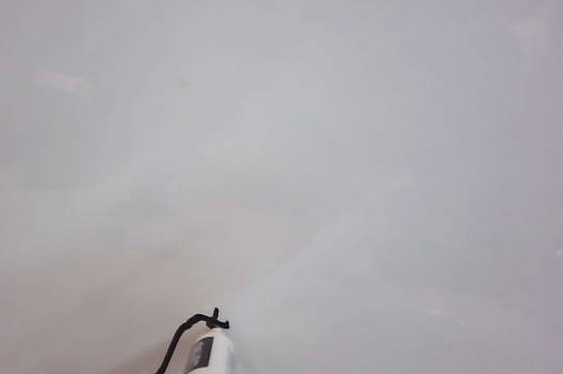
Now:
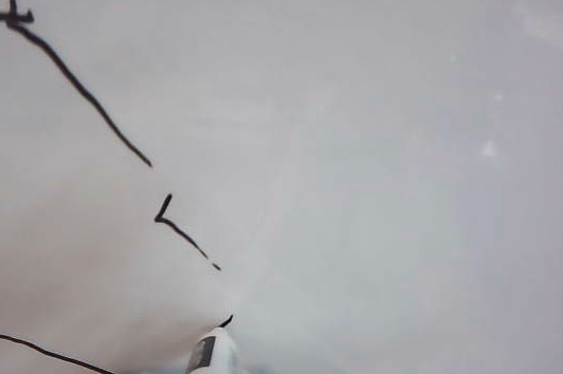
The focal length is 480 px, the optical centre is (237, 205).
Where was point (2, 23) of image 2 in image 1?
[201, 319]
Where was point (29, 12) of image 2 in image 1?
[225, 318]
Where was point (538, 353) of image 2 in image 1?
out of view
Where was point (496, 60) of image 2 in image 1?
out of view
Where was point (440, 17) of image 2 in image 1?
out of view
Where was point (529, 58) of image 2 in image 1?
out of view
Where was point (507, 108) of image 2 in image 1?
out of view
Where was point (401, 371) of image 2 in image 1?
out of view
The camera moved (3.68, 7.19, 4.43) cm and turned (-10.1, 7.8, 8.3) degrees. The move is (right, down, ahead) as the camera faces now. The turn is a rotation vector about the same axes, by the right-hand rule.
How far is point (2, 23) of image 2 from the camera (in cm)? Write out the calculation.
In image 1: (201, 319)
Lens distortion: small
Corrected for the turn = (201, 319) rotated by (10.1, -7.8, -8.3) degrees = (147, 242)
Disparity in y = 242 - 23 = 219 px
Pixels from centre = 242 - 205 = 37 px
Depth = (focal length × move down - pixels from centre × move ahead) / disparity = (480 × 7.19 - 37 × 4.43) / 219 = (3451.2 - 163.91) / 219 = 3287.29 / 219 = 15.0 cm
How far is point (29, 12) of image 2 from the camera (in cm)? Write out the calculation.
In image 1: (225, 318)
Lens distortion: small
Corrected for the turn = (225, 318) rotated by (10.1, -7.8, -8.3) degrees = (170, 238)
Disparity in y = 238 - 12 = 226 px
Pixels from centre = 238 - 205 = 33 px
Depth = (focal length × move down - pixels from centre × move ahead) / disparity = (480 × 7.19 - 33 × 4.43) / 226 = (3451.2 - 146.19) / 226 = 3305.01 / 226 = 14.6 cm
